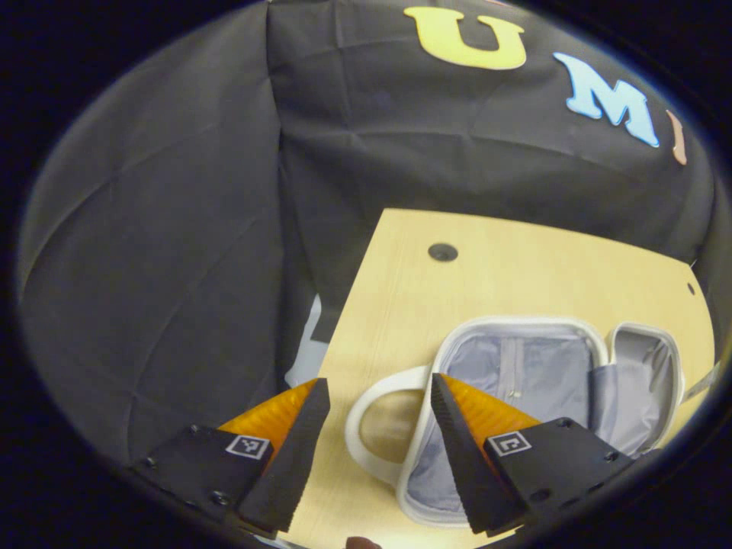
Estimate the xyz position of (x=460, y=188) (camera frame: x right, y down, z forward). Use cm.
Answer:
(30.1, -31.4, 69.6)

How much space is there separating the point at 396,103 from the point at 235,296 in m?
0.845

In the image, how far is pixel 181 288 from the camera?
492 millimetres

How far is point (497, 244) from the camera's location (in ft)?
1.552

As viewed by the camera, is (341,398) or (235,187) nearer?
(341,398)

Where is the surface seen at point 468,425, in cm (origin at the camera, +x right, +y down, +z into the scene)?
(4.3, 7.3, 7.9)

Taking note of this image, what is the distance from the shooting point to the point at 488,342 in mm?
249

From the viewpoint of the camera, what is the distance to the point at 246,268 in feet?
2.395

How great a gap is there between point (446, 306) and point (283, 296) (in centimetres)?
75.8

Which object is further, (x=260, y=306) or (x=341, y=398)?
(x=260, y=306)

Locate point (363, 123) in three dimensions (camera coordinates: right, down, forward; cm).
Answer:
(-1.6, -54.9, 64.5)

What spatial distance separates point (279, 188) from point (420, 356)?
0.841m

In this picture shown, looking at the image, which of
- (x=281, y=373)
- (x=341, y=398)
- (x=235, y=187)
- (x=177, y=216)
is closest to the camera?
(x=341, y=398)

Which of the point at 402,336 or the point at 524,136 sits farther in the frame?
the point at 524,136

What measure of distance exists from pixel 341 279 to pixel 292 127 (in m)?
0.798

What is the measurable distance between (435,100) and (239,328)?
1.014 metres

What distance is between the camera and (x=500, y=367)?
225 mm

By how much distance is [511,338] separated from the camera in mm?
249

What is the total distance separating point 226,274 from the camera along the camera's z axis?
25.43 inches

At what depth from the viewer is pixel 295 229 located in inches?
39.12

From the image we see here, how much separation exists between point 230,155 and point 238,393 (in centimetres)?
88.4

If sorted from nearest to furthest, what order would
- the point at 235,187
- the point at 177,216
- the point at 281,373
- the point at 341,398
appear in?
1. the point at 341,398
2. the point at 177,216
3. the point at 235,187
4. the point at 281,373

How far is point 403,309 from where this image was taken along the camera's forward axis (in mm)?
371
